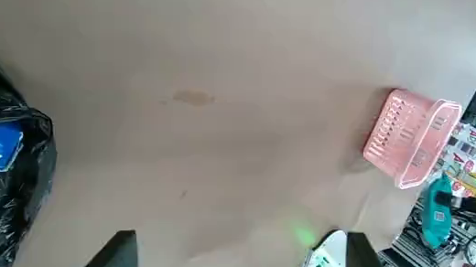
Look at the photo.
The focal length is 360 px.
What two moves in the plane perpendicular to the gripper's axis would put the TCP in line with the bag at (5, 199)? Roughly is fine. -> 33 cm left / 9 cm down.
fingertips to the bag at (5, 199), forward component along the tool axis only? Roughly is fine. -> 28 cm.
